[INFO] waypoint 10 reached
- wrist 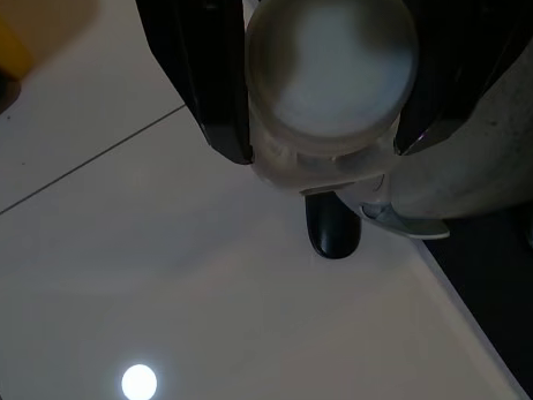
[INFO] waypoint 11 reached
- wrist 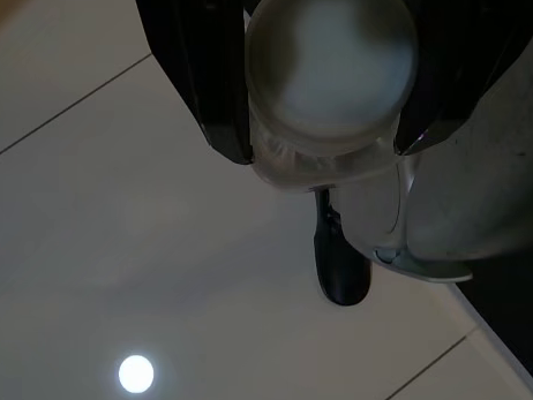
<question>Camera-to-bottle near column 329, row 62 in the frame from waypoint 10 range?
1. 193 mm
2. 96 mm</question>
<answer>2</answer>
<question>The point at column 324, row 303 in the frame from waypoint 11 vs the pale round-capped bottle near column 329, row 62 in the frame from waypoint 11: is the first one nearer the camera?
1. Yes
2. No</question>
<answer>2</answer>
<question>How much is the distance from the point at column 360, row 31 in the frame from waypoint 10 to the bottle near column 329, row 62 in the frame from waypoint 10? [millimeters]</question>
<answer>9 mm</answer>
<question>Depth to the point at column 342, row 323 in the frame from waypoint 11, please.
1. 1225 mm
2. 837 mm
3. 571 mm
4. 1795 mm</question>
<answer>3</answer>
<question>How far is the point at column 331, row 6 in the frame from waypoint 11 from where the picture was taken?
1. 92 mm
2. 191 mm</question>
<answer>1</answer>
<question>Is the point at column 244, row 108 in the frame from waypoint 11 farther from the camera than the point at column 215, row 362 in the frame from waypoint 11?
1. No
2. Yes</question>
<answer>1</answer>
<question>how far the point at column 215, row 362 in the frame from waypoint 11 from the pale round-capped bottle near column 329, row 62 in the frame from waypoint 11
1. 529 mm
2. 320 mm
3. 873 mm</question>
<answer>1</answer>
